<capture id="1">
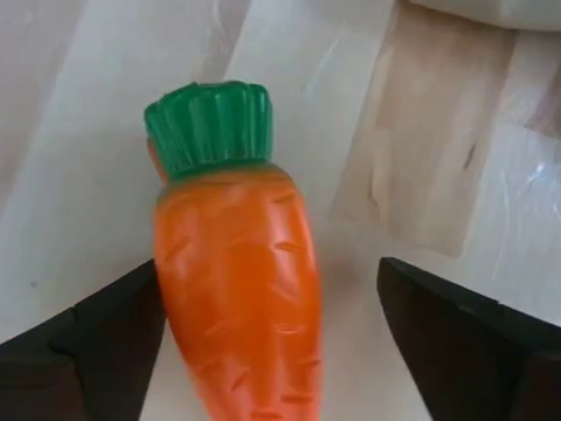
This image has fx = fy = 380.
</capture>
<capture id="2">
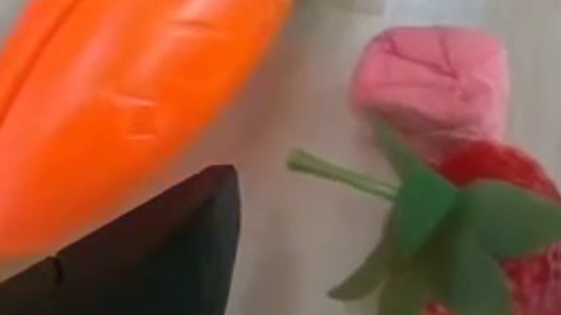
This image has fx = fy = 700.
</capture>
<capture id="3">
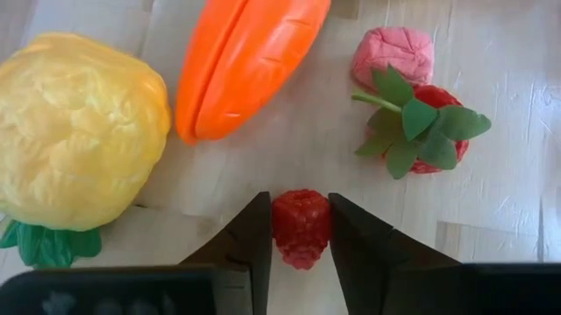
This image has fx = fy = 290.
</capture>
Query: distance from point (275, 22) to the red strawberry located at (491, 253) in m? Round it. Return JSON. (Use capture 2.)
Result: {"estimate_m": 0.06}
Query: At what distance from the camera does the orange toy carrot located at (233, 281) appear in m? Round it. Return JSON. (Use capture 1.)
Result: {"estimate_m": 0.07}
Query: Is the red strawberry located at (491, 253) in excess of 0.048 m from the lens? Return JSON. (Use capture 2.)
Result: {"estimate": true}
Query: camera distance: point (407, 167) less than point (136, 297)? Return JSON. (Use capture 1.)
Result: {"estimate": false}
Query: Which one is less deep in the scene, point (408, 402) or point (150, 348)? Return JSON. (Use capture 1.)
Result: {"estimate": "point (150, 348)"}
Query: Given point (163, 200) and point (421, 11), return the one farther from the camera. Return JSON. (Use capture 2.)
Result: {"estimate": "point (421, 11)"}
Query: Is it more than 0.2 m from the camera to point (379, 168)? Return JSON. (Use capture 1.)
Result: {"estimate": false}
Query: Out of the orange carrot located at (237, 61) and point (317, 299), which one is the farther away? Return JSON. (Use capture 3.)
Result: {"estimate": "point (317, 299)"}
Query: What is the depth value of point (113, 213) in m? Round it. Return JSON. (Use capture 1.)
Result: {"estimate_m": 0.10}
